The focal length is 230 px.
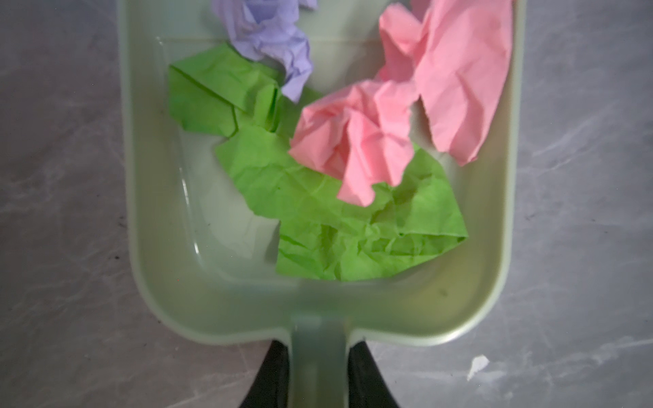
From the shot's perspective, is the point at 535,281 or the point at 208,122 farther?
the point at 535,281

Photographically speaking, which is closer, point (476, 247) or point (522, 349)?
point (476, 247)

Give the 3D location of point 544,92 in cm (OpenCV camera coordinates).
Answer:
(8.8, -3.9, 8.9)

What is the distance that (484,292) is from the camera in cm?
7.5

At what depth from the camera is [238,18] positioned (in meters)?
0.078

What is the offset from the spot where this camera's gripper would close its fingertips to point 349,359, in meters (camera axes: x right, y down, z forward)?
(0.011, 0.001, -0.014)

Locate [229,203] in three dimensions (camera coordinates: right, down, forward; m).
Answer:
(-0.035, 0.001, 0.091)

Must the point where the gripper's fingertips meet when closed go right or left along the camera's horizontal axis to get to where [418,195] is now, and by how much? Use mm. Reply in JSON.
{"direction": "right", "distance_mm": 34}

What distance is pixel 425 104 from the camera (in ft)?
0.268

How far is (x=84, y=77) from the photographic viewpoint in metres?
0.086

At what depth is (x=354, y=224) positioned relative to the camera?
0.081m

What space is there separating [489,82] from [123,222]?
0.476ft

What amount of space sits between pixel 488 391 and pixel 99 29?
21.9 cm

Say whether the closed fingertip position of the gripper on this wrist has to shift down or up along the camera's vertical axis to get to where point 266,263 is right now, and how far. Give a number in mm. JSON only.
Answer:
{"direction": "up", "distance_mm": 26}

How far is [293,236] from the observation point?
86mm

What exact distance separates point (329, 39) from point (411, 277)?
0.092 meters

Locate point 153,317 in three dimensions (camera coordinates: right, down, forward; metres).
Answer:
(-0.073, 0.049, 0.101)

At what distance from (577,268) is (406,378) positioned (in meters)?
0.089

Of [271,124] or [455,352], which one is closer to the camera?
[271,124]

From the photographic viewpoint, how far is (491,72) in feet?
0.243

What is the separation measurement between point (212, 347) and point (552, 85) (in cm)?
17.4

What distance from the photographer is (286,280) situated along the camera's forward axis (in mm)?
96

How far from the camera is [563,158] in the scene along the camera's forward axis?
0.093m

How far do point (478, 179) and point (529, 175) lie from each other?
1.21 inches

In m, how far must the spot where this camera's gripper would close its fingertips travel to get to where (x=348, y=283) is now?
0.022
